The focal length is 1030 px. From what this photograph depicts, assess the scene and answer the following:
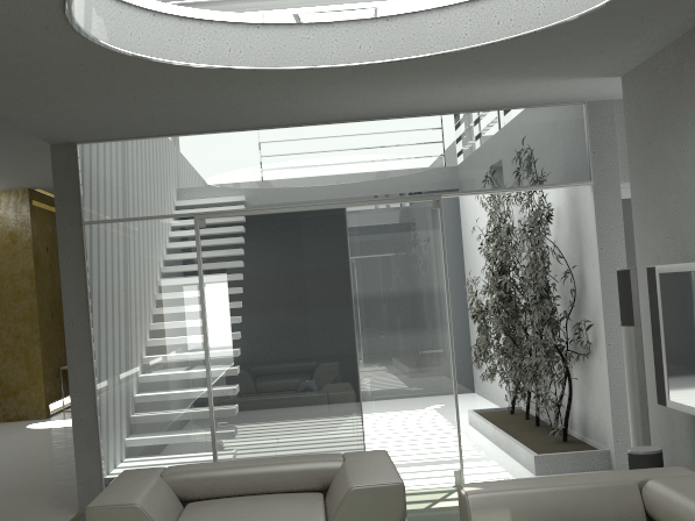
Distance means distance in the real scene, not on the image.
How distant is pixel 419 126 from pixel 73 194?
8.40 ft

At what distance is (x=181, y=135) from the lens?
24.5ft

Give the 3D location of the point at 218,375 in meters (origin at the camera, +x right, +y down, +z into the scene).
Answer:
(-0.93, 0.83, 7.39)

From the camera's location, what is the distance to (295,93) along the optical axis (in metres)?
6.36

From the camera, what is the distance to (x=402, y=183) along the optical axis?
7535 mm

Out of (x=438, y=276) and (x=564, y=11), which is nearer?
(x=564, y=11)

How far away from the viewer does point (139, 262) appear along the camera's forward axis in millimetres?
7433

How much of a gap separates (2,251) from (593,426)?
9.43 meters

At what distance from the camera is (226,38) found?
546 cm

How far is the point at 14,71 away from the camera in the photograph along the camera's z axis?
5.14 m

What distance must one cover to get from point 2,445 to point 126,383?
5.08 m

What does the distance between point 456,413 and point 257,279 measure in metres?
1.72

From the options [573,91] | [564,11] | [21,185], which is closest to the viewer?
[564,11]

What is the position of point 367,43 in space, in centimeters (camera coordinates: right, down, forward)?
(10, -118, 567)

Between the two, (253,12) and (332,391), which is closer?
(253,12)

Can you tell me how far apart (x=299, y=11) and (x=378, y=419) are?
3.15 meters

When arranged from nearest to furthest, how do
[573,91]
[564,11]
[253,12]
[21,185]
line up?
[564,11] → [253,12] → [573,91] → [21,185]

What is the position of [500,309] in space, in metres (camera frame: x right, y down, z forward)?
(1.32, 0.43, 9.06)

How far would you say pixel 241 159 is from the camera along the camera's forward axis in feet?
24.6

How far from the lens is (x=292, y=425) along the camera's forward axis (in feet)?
24.3

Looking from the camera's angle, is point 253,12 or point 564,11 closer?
point 564,11

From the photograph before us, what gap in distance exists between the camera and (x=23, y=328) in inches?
568

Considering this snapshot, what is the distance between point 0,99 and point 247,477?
253 centimetres
